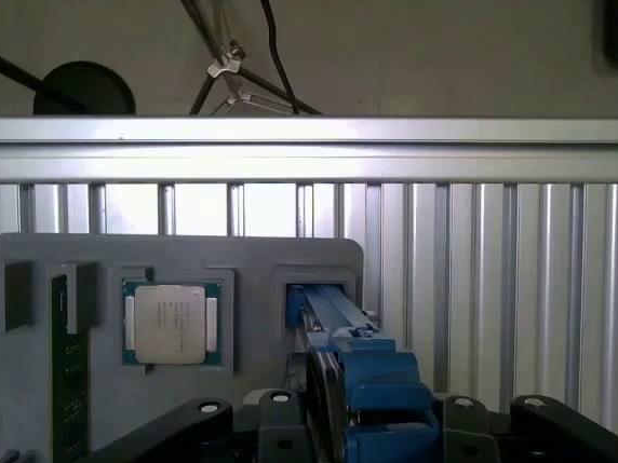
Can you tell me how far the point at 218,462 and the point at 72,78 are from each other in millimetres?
1099

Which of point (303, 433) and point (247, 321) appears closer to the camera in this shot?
point (303, 433)

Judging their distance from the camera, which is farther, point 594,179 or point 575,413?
point 594,179

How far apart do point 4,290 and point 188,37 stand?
984mm

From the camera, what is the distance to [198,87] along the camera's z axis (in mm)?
1041

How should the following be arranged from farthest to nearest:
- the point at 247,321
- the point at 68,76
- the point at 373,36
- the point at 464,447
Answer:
1. the point at 373,36
2. the point at 68,76
3. the point at 247,321
4. the point at 464,447

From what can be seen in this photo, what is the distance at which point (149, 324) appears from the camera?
0.723ft

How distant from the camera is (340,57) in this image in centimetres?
106.4

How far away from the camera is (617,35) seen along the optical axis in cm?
106.9

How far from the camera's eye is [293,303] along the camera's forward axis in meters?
0.222

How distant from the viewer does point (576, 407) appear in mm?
255

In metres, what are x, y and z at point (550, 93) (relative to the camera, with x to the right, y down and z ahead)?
(0.612, -0.350, 1.088)

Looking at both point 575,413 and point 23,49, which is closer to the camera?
point 575,413

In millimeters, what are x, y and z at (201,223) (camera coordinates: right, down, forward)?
(-61, -4, 243)

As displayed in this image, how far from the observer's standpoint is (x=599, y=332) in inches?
10.10

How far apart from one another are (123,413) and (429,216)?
20.6 cm

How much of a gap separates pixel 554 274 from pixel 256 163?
7.43 inches

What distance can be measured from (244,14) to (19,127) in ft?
3.088

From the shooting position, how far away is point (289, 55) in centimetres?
105.6

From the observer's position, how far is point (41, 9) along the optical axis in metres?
1.028

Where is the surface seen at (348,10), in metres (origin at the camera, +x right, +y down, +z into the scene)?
(0.098, -0.550, 1.068)

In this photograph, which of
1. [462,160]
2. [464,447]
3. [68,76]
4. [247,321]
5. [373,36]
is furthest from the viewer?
[373,36]

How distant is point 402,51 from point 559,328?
3.172 feet
